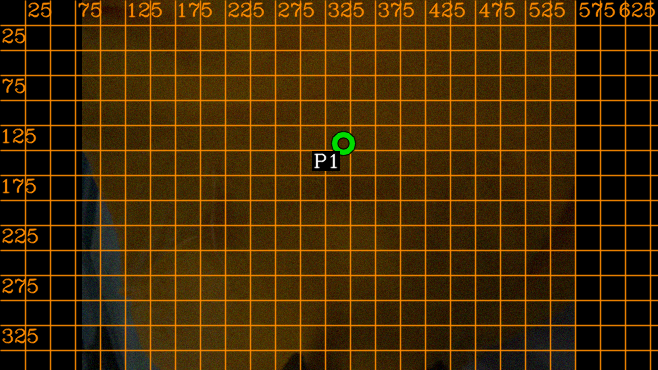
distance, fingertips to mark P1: 8 cm.
